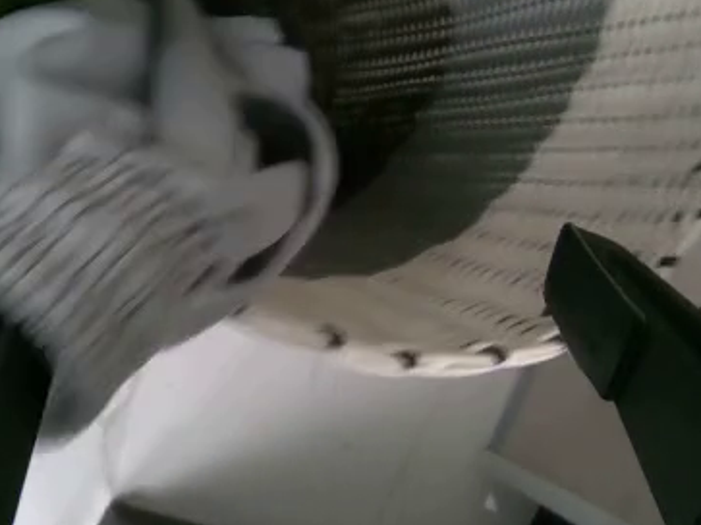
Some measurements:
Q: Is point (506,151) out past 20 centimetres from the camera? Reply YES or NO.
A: YES
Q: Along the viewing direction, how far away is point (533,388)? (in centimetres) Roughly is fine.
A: ~101 centimetres
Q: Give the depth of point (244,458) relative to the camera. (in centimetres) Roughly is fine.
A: ~77 centimetres
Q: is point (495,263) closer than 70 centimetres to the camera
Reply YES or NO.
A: YES
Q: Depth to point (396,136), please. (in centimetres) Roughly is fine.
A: ~60 centimetres
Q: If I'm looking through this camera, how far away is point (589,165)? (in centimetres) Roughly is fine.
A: ~43 centimetres
